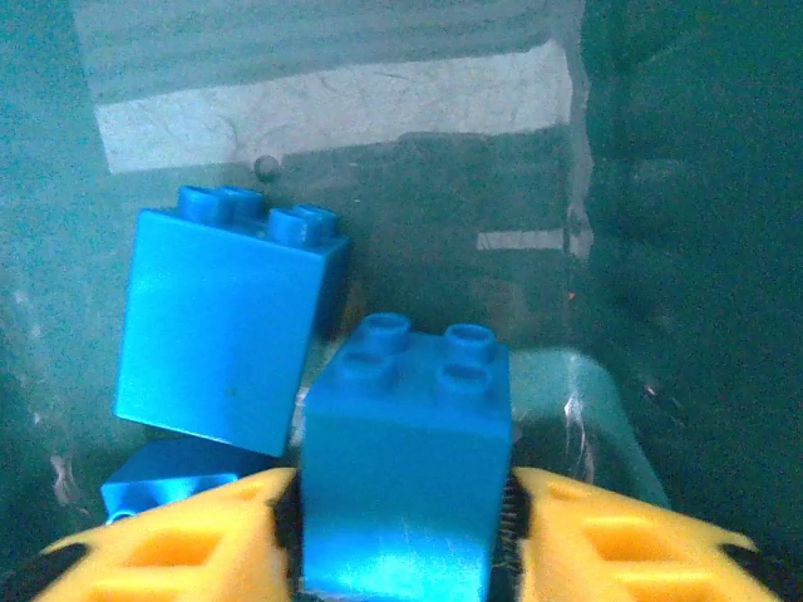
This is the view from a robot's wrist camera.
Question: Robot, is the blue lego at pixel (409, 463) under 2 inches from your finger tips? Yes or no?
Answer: yes

